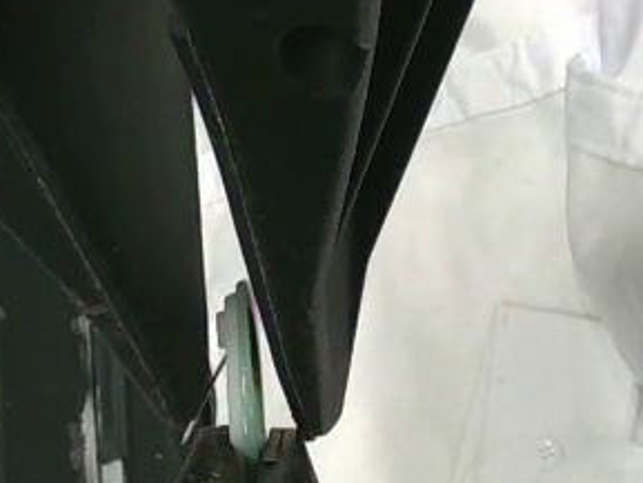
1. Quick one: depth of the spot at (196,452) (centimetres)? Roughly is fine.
Somewhere near 13 cm.
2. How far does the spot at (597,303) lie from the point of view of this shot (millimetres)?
About 331 mm from the camera.
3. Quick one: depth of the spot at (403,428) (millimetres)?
362 mm from the camera.
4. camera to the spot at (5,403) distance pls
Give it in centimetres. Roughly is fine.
46 cm, roughly.
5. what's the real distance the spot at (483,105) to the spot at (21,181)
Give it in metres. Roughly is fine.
Just about 0.29 m.
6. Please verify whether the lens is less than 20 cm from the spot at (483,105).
No
